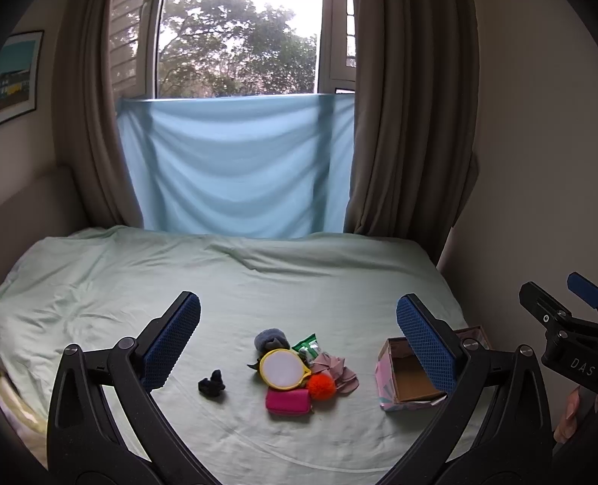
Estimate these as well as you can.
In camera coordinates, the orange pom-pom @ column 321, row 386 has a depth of 45.0 cm.
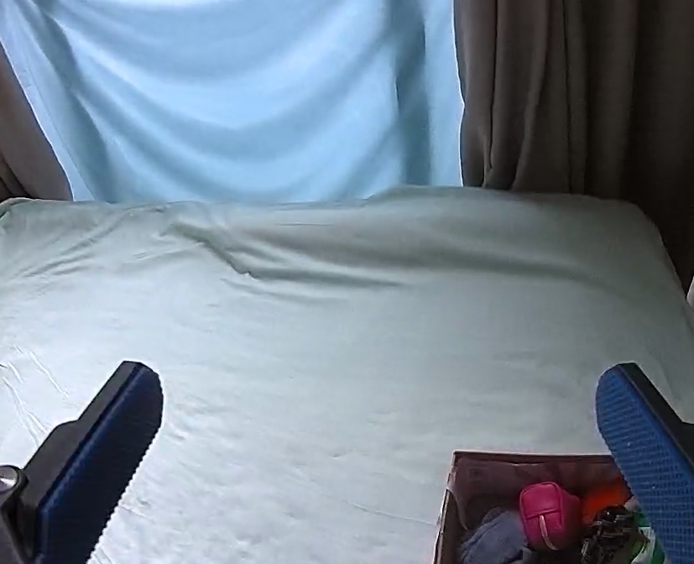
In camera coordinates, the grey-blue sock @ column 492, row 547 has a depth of 43.6 cm.
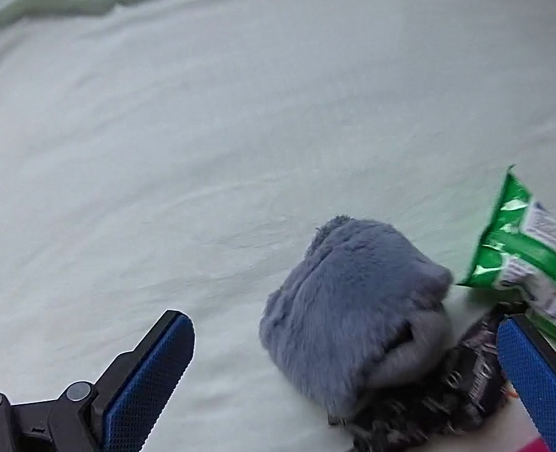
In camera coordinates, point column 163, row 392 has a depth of 9.2 cm.
